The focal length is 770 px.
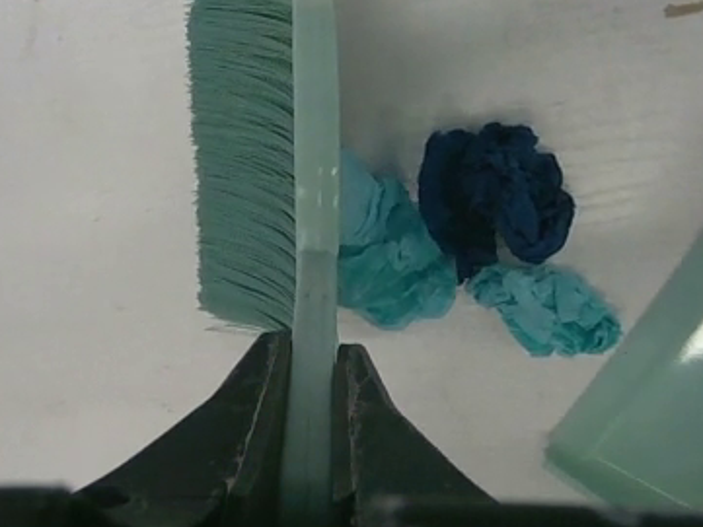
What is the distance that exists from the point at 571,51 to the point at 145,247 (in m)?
0.161

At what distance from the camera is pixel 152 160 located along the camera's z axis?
26.5 cm

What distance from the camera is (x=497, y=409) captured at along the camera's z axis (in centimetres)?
28.0

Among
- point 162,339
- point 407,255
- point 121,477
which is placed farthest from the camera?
point 162,339

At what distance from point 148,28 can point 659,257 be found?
180mm

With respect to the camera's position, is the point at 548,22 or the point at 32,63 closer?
the point at 548,22

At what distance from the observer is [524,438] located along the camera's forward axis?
283 mm

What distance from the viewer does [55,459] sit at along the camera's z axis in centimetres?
33.5

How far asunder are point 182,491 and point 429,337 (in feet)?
0.671

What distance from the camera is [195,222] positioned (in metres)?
0.272

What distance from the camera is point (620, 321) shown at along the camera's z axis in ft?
0.843

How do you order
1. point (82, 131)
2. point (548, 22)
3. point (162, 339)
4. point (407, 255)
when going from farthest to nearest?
point (162, 339) → point (82, 131) → point (407, 255) → point (548, 22)

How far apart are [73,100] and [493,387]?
179 millimetres

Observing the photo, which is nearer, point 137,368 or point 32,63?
point 32,63

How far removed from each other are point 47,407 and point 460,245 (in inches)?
7.66

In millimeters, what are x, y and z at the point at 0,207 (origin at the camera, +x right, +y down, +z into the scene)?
(-132, -21, 286)

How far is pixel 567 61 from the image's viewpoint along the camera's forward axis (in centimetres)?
22.6

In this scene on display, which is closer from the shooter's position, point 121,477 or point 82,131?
point 121,477

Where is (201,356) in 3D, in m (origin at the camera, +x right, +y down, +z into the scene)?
(-0.058, 0.036, 0.296)

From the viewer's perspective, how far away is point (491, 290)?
0.250 m

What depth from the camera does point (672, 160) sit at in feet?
0.762

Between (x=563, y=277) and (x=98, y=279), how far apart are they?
0.170 meters

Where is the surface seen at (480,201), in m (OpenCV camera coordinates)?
(0.039, -0.019, 0.232)
